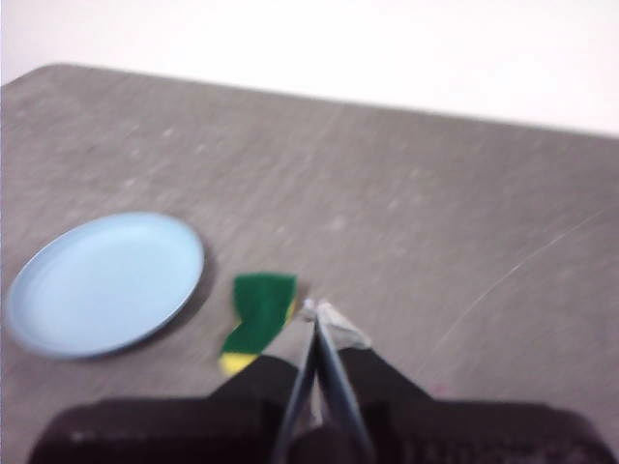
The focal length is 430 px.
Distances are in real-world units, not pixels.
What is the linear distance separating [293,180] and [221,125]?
20.7 centimetres

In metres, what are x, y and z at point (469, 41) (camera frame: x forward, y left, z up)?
(0.698, -0.242, 0.302)

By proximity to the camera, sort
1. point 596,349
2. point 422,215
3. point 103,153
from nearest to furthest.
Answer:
point 596,349
point 422,215
point 103,153

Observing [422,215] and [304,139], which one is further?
[304,139]

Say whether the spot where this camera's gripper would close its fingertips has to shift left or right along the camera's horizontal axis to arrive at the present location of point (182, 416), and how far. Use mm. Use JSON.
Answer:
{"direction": "left", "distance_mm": 17}

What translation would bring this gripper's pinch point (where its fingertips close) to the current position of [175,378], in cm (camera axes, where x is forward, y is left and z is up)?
(28.2, 13.4, -11.5)

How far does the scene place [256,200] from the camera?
610 mm

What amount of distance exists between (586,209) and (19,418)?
2.250 ft

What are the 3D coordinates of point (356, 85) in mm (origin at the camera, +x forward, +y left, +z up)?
(804, -72, 268)

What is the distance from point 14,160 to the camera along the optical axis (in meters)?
0.685

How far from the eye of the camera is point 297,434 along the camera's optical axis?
96 mm

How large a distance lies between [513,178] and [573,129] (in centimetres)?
19.8

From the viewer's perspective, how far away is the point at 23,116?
789 mm

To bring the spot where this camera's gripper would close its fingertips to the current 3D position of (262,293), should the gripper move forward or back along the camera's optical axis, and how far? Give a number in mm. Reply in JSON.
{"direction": "forward", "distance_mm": 310}

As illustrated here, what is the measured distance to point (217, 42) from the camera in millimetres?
827

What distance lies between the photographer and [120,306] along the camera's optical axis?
468 mm

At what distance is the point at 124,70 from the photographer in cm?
92.9

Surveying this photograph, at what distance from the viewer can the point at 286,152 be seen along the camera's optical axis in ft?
2.293

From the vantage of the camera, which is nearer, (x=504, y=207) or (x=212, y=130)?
(x=504, y=207)

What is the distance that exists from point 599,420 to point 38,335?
525 mm

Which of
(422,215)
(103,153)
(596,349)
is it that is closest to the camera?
(596,349)

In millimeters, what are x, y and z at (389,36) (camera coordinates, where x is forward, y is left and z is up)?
(730, -120, 324)

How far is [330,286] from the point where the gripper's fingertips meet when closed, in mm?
366

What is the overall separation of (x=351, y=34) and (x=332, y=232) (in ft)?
1.264

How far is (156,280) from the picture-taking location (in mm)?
495

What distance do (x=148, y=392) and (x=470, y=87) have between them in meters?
0.668

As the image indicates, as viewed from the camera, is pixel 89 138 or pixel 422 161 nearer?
pixel 422 161
